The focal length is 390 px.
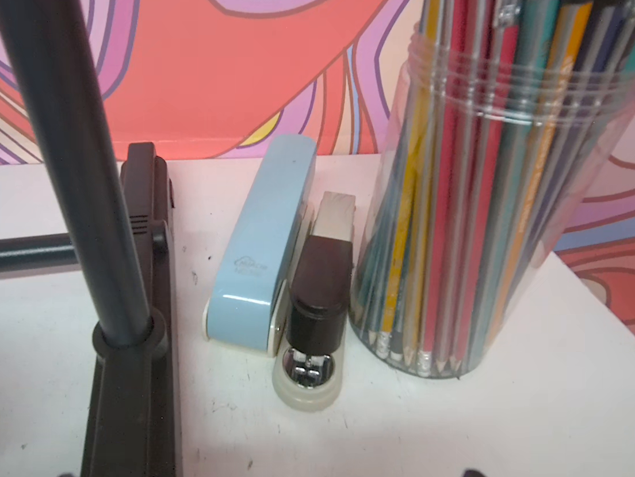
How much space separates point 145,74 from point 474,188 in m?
0.336

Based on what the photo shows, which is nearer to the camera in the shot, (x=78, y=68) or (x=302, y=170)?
(x=78, y=68)

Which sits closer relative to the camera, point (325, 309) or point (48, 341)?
point (325, 309)

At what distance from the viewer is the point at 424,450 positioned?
192 millimetres

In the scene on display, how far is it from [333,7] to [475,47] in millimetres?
283

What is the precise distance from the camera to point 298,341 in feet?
0.604

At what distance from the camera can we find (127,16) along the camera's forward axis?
34.6 cm

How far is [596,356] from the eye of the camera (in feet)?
0.827

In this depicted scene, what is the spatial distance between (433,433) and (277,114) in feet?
1.073

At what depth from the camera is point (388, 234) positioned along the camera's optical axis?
201 mm

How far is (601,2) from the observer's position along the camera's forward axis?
0.124m

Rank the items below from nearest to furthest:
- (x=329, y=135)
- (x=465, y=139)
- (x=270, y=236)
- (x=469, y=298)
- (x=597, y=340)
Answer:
(x=465, y=139) < (x=469, y=298) < (x=270, y=236) < (x=597, y=340) < (x=329, y=135)

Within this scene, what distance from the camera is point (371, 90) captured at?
0.432m

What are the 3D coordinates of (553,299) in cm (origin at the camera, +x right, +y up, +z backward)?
(16.2, -4.1, -28.8)

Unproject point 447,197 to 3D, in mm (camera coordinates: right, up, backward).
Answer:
(54, 15, -173)

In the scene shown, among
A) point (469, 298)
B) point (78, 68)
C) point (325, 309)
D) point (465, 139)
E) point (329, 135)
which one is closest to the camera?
point (78, 68)

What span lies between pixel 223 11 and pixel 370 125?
186mm

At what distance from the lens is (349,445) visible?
0.188m

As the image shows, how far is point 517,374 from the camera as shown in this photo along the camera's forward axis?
9.28 inches

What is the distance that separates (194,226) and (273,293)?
13.8 cm

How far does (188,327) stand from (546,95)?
0.657ft

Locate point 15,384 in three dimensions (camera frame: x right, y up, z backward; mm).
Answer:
(-162, -73, -183)

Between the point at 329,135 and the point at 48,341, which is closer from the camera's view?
the point at 48,341
